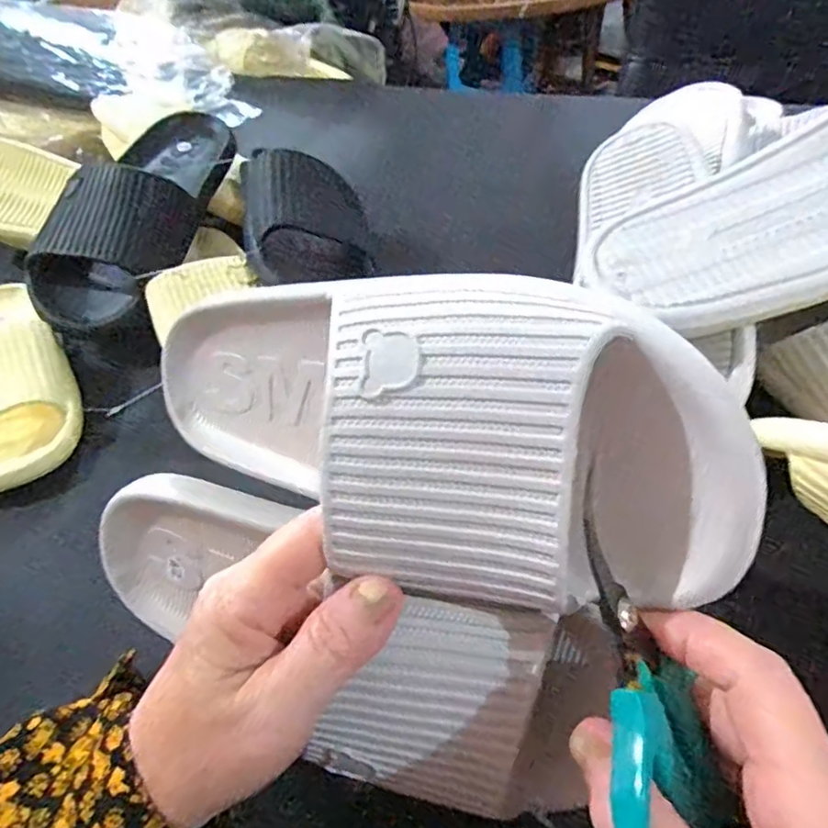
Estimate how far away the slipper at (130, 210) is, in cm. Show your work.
Edges: (190, 112), (60, 332)
Actual size parallel to the image plane ≈ 22.8 cm
Apparent size = sqrt((190 - 60)^2 + (332 - 112)^2) = 256 px
Focal length ≈ 620 px
Depth = focal length * actual size / apparent size = 620 * 22.8 / 256 = 55.2 cm
